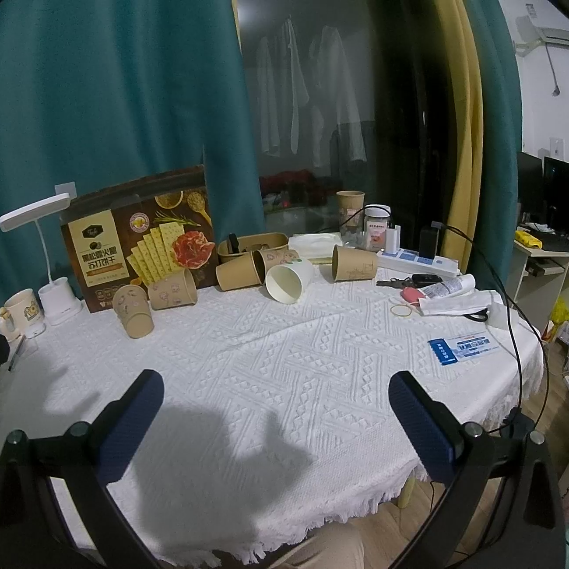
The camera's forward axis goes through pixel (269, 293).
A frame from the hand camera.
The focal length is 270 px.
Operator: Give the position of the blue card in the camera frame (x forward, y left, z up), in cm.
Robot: [32.8, -28.8, -8.5]
